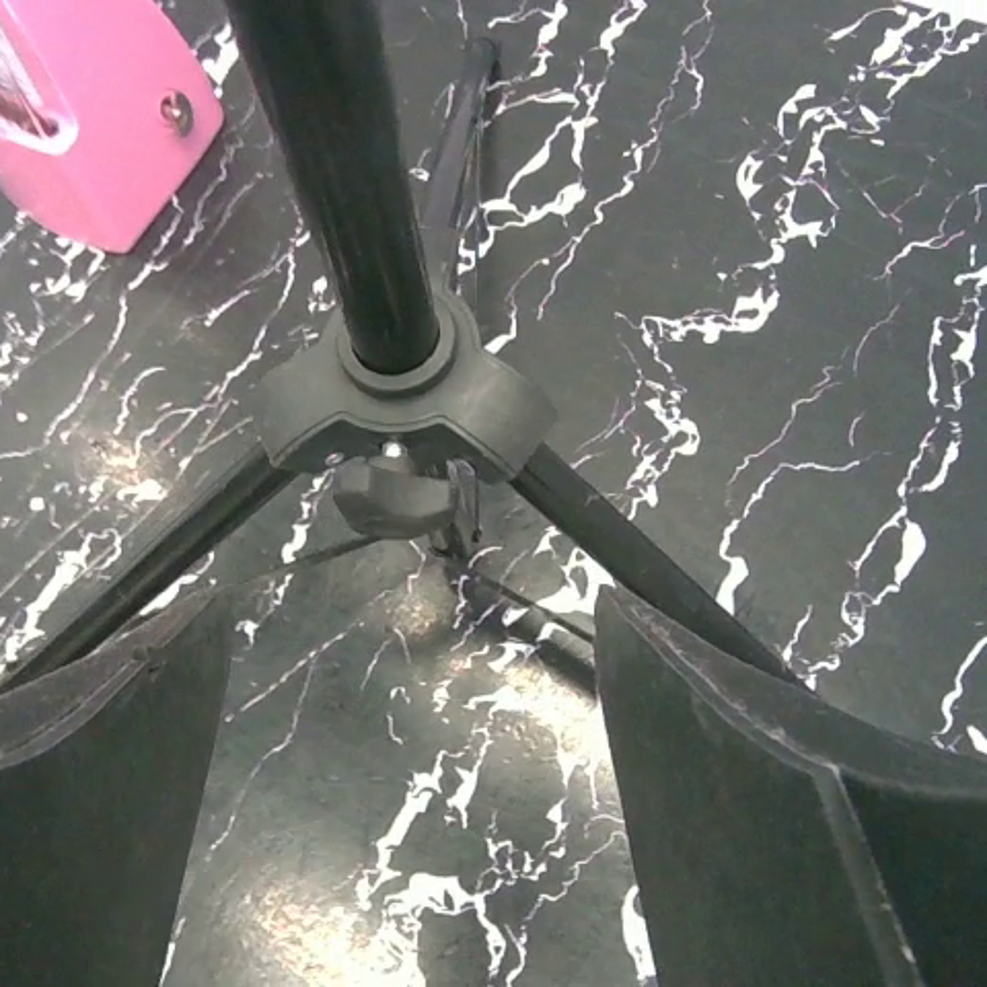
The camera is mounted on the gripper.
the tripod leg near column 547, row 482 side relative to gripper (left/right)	right
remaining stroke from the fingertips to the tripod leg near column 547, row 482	0.046 m
